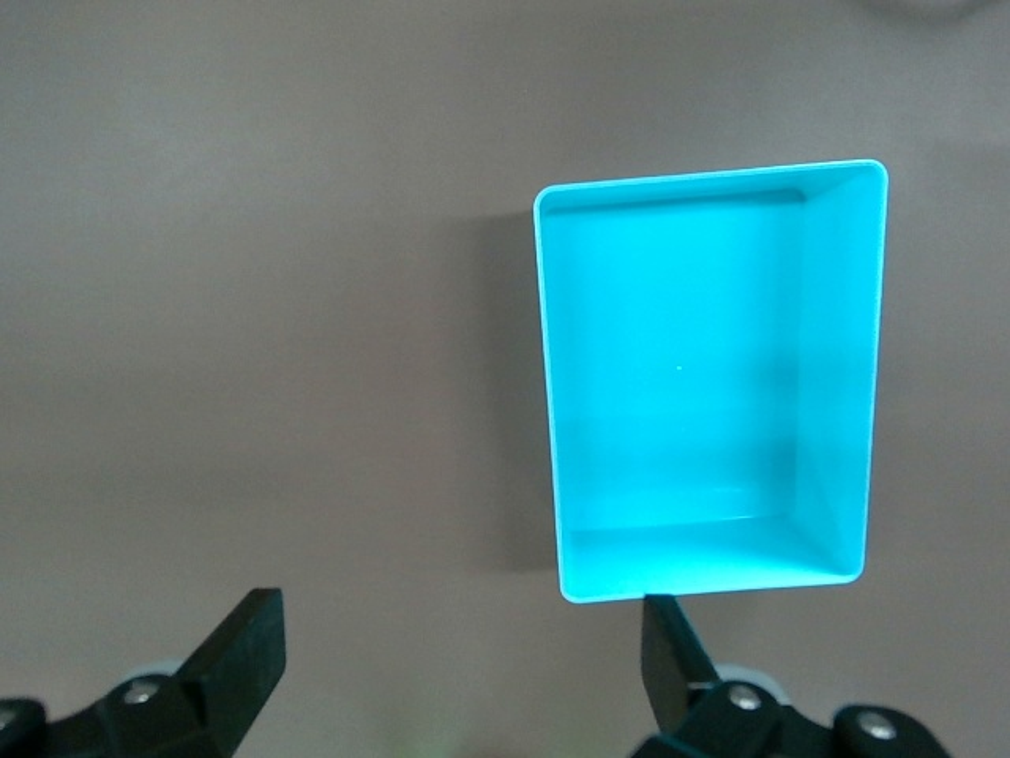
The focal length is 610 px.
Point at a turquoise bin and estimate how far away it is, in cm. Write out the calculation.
Location: (710, 300)
Endpoints: (548, 393), (875, 370)
Apparent size = sqrt((875 - 548)^2 + (393 - 370)^2) = 328 px
True size ≈ 25.9 cm
Distance from the camera = focal length * true size / apparent size = 610 * 25.9 / 328 = 48.2 cm
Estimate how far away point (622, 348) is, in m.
0.543
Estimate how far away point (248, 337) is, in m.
0.543
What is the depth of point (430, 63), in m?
0.490
